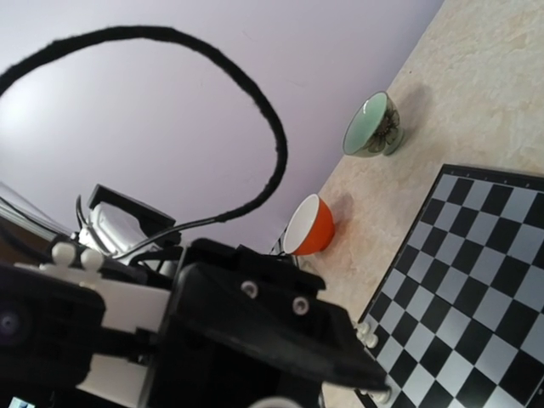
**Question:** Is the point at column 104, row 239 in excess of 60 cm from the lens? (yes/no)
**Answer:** no

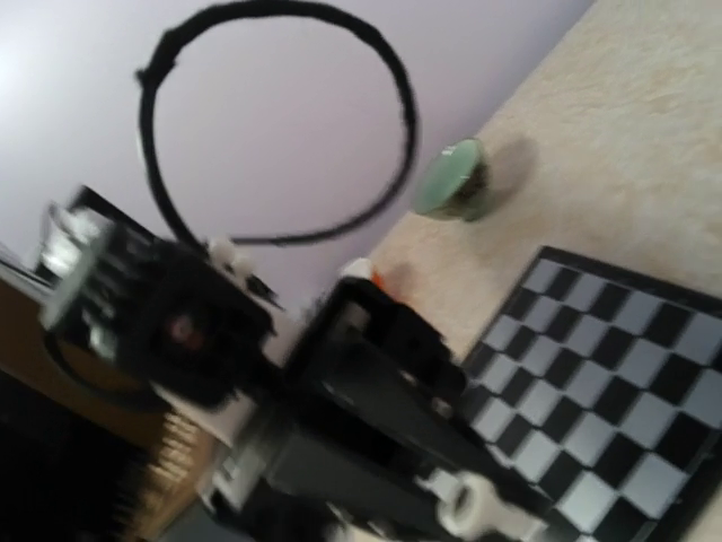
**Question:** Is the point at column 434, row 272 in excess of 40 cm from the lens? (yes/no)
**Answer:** yes

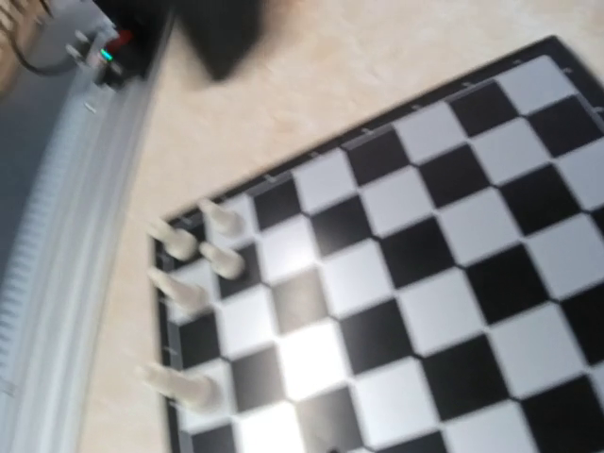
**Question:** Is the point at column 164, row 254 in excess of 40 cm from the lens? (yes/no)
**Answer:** no

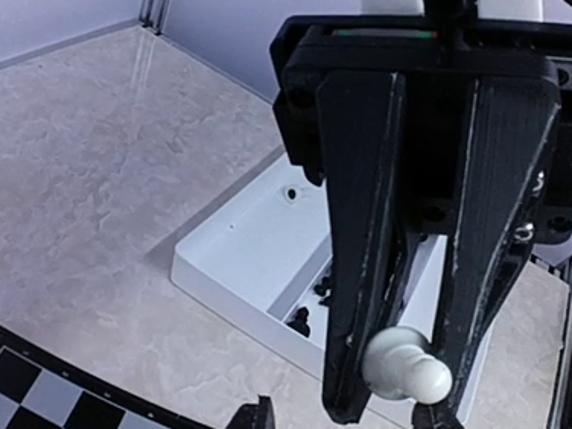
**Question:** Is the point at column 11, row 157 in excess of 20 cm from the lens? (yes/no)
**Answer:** yes

